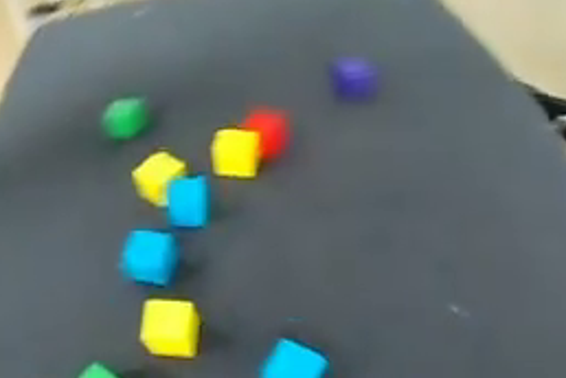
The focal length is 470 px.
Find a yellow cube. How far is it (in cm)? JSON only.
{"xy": [167, 319], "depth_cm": 31.2}
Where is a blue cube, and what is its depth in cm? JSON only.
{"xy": [295, 370], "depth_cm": 28.3}
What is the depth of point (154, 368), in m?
0.323
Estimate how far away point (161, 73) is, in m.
0.547
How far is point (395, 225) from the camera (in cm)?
37.9
